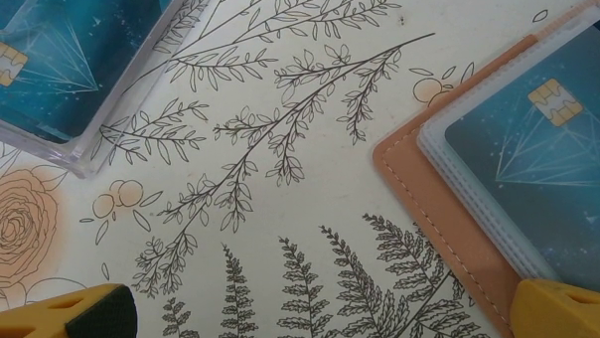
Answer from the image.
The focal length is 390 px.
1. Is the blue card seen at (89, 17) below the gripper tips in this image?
No.
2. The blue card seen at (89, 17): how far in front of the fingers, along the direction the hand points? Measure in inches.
2.4 in along the approach axis.
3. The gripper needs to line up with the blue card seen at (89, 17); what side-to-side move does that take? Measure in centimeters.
From here, 7.5 cm left.
